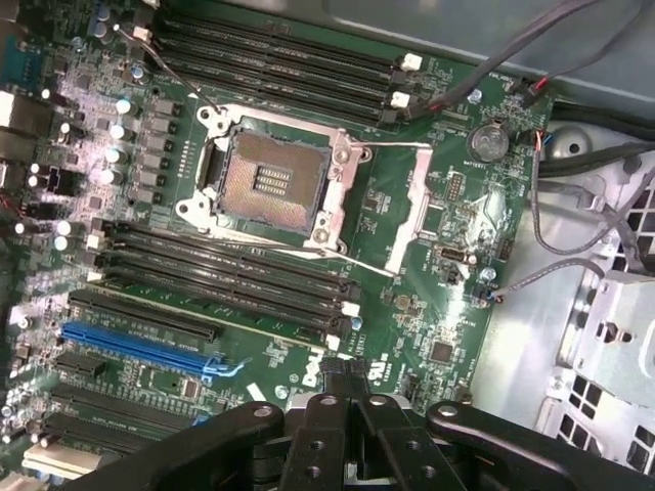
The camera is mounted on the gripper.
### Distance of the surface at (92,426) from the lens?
~24.8 centimetres

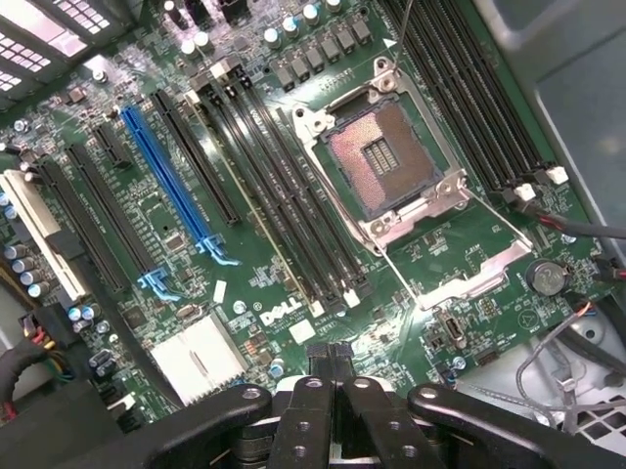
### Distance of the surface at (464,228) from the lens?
~23.4 centimetres

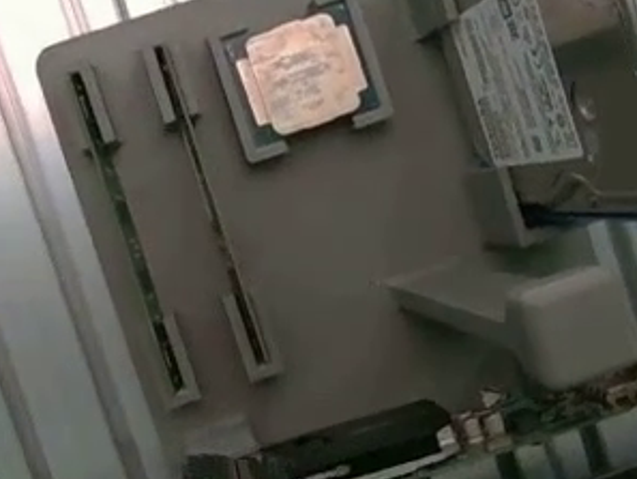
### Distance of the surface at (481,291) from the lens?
~31.3 centimetres

